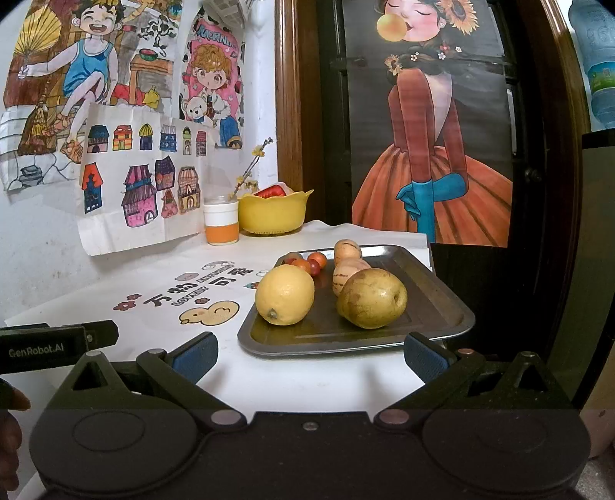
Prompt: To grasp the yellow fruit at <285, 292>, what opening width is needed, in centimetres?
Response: 5.1

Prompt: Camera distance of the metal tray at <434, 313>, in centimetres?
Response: 25.5

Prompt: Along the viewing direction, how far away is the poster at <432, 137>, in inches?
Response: 33.3

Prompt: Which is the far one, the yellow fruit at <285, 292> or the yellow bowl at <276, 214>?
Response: yellow bowl

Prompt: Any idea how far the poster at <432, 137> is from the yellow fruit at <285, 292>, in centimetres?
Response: 86.9

